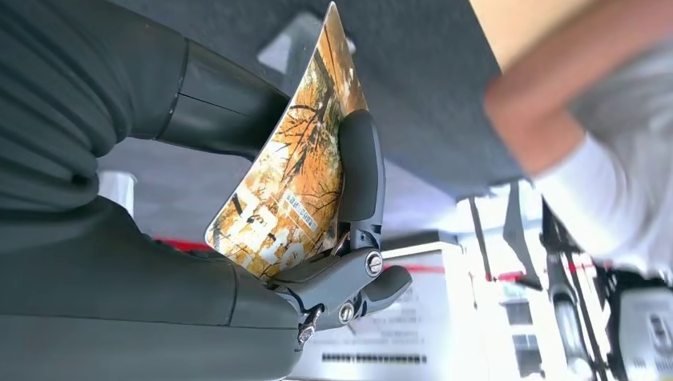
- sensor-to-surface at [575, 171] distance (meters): 0.52
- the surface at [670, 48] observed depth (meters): 0.55
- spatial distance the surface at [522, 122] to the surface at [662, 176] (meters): 0.23
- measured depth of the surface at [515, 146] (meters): 0.54
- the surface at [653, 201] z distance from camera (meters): 0.52
